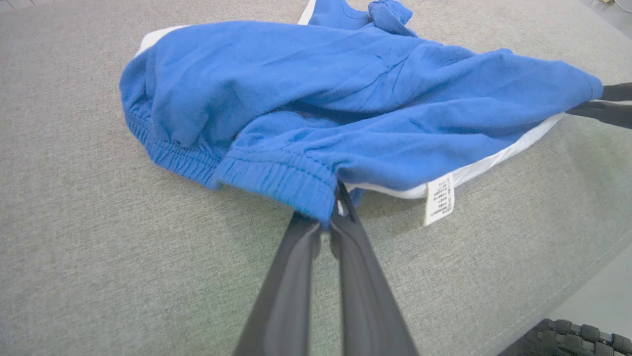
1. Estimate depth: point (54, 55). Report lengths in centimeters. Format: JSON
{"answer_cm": 20.1}
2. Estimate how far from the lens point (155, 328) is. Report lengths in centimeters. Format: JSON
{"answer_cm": 12.6}
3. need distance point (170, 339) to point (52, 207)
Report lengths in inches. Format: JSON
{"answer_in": 4.4}
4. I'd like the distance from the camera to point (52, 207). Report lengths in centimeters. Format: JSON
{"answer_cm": 14.3}
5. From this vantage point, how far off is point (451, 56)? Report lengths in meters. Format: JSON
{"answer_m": 0.193}
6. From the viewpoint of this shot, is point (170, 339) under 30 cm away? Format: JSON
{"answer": true}
